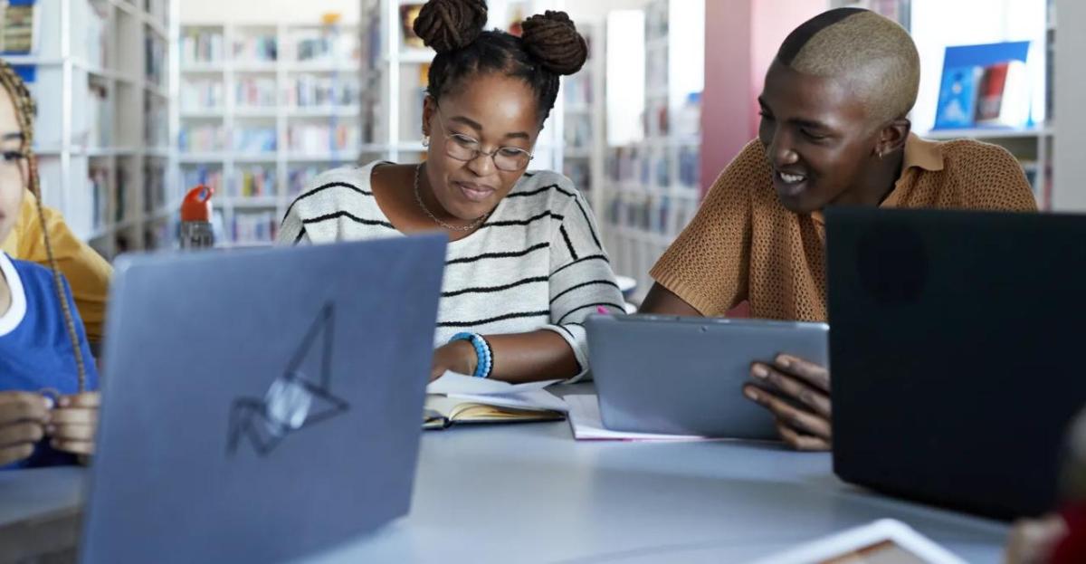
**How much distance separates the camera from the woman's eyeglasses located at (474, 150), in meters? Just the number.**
2.534

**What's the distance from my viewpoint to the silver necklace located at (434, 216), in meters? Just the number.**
2.698

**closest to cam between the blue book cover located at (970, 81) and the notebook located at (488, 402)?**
notebook

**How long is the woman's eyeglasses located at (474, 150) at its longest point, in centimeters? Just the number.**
12.8

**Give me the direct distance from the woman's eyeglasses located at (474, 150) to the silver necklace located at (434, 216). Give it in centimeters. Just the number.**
19.8

